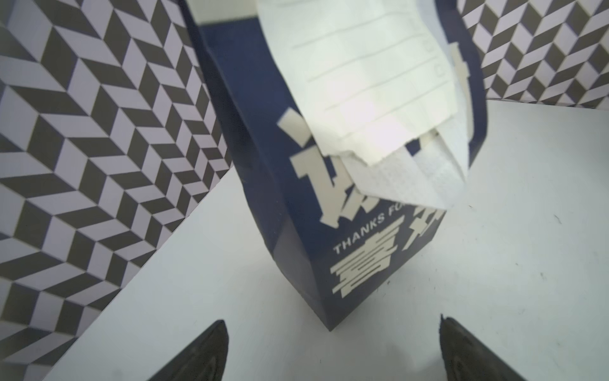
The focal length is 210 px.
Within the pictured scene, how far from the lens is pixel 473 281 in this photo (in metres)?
0.178

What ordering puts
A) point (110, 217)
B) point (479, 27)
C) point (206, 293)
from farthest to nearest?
point (479, 27) → point (110, 217) → point (206, 293)

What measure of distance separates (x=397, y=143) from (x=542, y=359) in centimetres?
18.6

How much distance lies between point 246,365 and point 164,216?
22.4cm

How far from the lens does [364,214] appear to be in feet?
0.269

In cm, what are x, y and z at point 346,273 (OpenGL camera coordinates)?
(1.1, -3.1, -10.3)

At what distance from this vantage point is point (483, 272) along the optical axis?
18.2 centimetres

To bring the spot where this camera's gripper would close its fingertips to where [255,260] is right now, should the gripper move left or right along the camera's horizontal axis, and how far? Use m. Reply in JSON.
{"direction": "left", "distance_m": 0.068}

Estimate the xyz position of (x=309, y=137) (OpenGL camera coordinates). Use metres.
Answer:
(-0.004, 0.019, -0.063)

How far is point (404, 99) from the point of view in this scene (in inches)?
2.86

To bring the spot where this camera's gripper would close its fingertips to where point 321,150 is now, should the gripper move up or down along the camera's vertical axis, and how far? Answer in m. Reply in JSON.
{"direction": "up", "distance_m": 0.066}

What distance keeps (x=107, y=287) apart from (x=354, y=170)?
0.331 metres

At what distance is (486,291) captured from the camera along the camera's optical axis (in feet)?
0.566

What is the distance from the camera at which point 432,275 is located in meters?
0.183

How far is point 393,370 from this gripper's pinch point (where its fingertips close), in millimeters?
93

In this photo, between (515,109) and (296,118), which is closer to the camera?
(296,118)

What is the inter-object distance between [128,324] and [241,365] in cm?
11.9

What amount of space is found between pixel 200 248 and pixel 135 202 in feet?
0.331

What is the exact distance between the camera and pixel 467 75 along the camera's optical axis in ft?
0.296

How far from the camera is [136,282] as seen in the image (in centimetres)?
21.8

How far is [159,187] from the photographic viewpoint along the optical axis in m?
0.271

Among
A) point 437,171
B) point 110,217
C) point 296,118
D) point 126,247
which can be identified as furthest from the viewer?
point 126,247

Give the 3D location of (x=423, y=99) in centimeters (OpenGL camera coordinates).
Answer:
(3.6, 3.5, -7.6)

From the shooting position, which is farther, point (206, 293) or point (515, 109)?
point (515, 109)

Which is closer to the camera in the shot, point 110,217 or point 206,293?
point 206,293

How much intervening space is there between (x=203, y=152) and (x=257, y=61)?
310mm

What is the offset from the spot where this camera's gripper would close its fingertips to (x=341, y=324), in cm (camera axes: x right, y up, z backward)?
(1.4, -3.8, -7.3)
